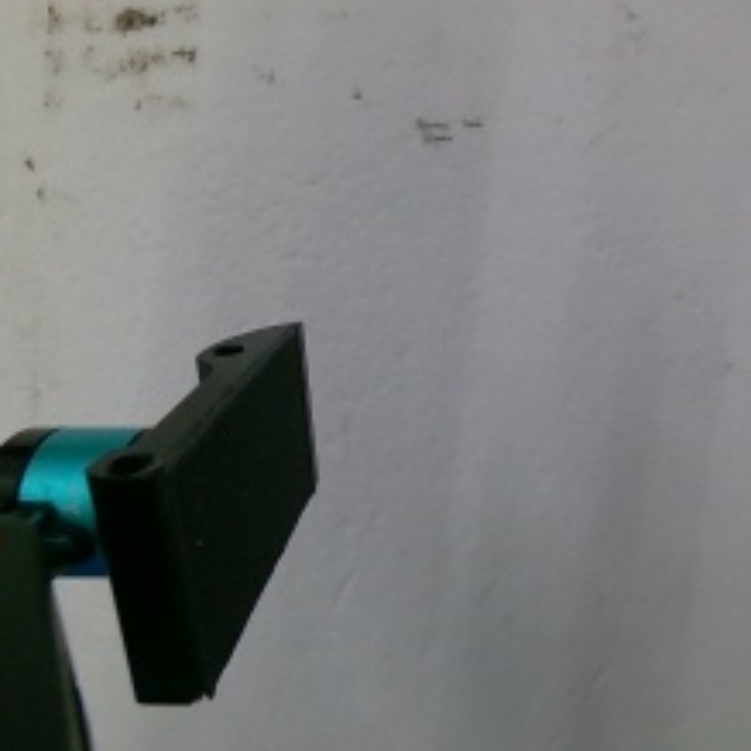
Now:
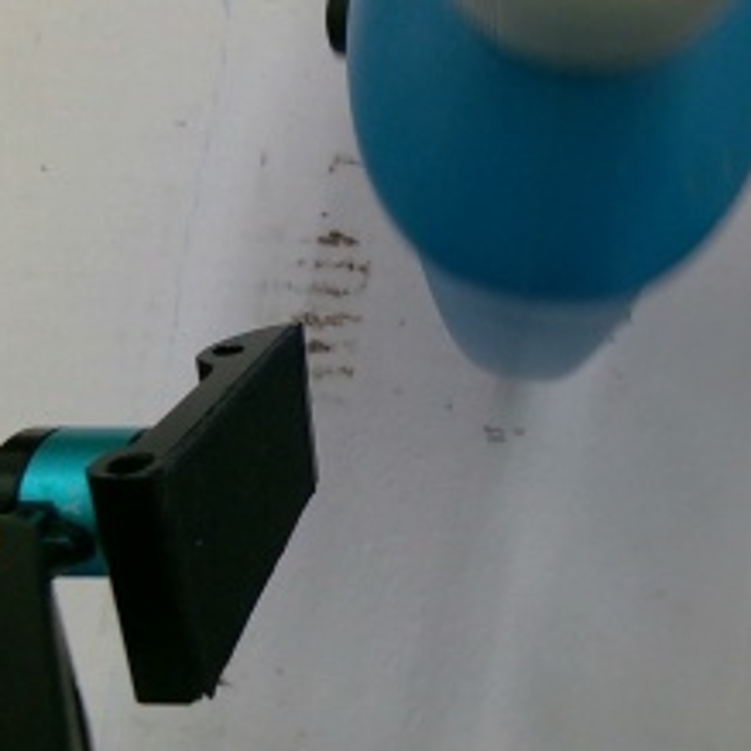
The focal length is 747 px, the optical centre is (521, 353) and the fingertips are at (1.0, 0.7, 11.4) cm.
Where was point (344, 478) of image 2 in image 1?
[201, 224]
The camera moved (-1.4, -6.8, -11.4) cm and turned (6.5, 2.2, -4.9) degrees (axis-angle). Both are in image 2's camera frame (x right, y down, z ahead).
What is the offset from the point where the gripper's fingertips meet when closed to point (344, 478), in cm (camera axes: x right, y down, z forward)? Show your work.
Match in image 1: (201, 224)
Lens distortion: small
Corrected for the turn = (201, 224) rotated by (-6.5, -2.2, 4.9) degrees = (180, 280)
Disparity in y = 280 - 478 = -198 px
Pixels from centre = 280 - 353 = -73 px
Depth = (focal length * move down - pixels from centre * move ahead) / disparity = (747 * (-6.8) - (-73) * (-11.4)) / (-198) = (-5079.6 - 832.2) / (-198) = -5911.8 / (-198) = 29.9 cm
Right of the camera = (x - centre x) * depth / focal length = (344 - 521) * 29.9 / 747 = -7.1 cm
Down from the camera = (y - centre y) * depth / focal length = (478 - 353) * 29.9 / 747 = 5.0 cm
Offset = (right, down, depth) - fingertips = (-7.1, 5.0, 29.9) - (1.0, 0.7, 11.4) = (-8.1, 4.3, 18.5) cm
Is that point where the fingertips would close? no
